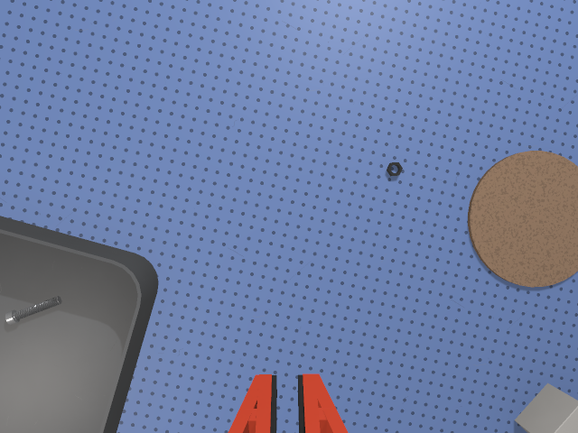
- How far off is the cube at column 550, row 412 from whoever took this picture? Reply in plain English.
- The cube at column 550, row 412 sits 34.2 cm from the camera.
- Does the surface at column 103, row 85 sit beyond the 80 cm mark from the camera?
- no
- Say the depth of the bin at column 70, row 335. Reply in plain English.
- The z-distance from the camera to the bin at column 70, row 335 is 33.7 cm.
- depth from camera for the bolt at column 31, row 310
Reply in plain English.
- The bolt at column 31, row 310 is at a depth of 32.7 cm.
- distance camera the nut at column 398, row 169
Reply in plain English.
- Relative to the camera, the nut at column 398, row 169 sits at a depth of 35.3 cm.
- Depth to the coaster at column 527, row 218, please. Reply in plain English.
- Relative to the camera, the coaster at column 527, row 218 sits at a depth of 35.9 cm.
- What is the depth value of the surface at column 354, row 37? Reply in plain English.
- Relative to the camera, the surface at column 354, row 37 sits at a depth of 35.3 cm.
